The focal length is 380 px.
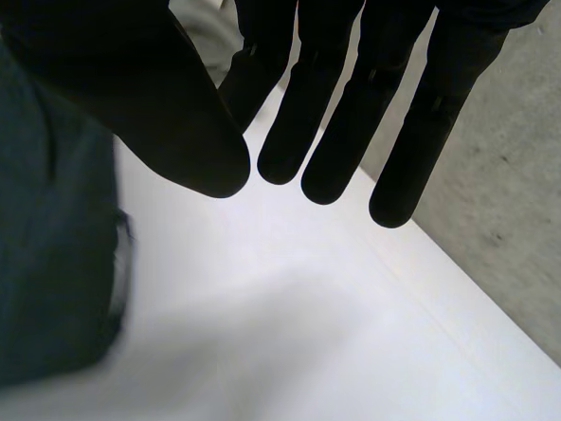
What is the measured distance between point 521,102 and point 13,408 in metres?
0.647

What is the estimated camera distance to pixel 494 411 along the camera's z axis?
1.294 ft

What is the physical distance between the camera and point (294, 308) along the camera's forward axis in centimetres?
35.8

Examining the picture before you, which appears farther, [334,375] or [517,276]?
[517,276]

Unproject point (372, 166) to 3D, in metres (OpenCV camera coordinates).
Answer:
(0.172, -0.082, 0.701)

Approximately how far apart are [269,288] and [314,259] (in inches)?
3.26

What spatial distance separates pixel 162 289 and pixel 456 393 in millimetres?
318

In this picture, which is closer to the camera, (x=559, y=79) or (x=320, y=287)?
(x=320, y=287)

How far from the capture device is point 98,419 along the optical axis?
0.731 feet

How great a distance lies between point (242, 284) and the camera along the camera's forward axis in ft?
1.142

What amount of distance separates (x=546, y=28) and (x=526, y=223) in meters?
0.264

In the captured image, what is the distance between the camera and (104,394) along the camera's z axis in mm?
234

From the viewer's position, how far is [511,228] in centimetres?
56.2

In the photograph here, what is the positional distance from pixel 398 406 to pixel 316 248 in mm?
180

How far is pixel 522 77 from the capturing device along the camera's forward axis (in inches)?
20.65

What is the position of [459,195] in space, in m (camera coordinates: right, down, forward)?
(0.288, -0.024, 0.605)

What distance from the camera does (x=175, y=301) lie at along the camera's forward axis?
1.002 ft

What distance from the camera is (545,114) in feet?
1.688

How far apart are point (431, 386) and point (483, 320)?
0.205 m

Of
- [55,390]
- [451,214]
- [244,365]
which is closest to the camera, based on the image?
[55,390]

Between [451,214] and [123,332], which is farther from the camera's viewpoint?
[451,214]

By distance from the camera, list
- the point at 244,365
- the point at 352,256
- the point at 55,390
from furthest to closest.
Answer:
the point at 352,256, the point at 244,365, the point at 55,390

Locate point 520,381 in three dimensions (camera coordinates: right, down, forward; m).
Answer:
(0.297, 0.212, 0.461)
